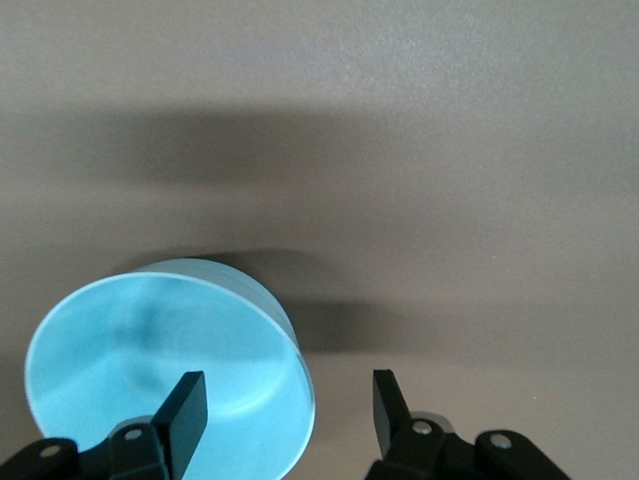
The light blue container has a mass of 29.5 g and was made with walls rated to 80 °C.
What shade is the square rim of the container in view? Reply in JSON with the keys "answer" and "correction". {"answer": "light blue", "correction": "The rim is round, not square."}
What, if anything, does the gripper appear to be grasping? One finger reaches over the opening of a light blue container and the other is outside it, but the gripper doesn't appear to be closed on anything.
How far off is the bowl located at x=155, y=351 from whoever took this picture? About 21.1 centimeters from the camera.
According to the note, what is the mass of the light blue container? The light blue container has a mass of 29.5 g.
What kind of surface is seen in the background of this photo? It is a plain, smooth, greyish-beige surface with soft shadows across it.
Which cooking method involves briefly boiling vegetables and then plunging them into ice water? Blanching
